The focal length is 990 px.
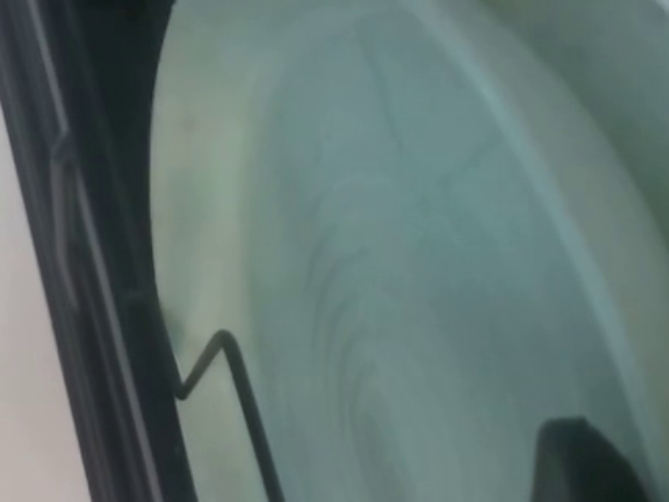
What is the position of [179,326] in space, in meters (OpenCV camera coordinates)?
(-0.040, 0.019, 0.252)

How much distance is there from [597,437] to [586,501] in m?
0.018

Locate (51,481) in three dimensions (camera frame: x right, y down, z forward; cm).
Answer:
(-7.9, 6.5, 27.1)

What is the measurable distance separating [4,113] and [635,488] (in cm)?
25.7

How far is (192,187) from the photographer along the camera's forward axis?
9.44 inches

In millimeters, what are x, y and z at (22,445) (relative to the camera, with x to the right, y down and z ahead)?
(-88, 55, 273)

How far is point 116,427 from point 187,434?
2.1cm

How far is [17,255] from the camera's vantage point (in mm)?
293

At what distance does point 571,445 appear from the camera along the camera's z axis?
10.7 cm

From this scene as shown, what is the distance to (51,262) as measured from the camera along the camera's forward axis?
0.936 ft

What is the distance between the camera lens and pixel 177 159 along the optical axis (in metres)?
0.237

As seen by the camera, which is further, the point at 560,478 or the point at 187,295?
the point at 187,295

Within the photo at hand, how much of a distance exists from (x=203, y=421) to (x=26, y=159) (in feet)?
0.337

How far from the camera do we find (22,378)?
28.0cm

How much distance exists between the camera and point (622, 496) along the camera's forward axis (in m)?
0.095

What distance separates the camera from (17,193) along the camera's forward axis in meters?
0.300

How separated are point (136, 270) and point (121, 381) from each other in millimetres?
30

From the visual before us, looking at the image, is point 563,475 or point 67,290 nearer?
point 563,475

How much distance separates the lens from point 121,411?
0.252 metres
